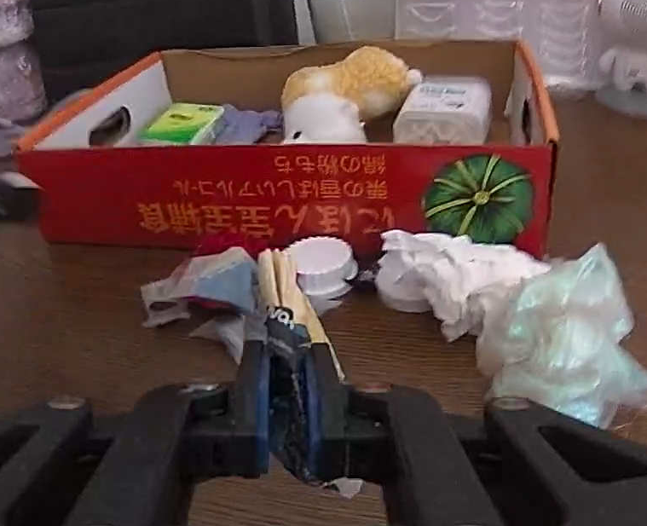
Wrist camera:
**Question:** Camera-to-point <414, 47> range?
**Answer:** 48.8 cm

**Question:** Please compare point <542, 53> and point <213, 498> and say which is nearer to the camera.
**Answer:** point <213, 498>

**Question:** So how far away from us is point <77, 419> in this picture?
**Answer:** 8.3 cm

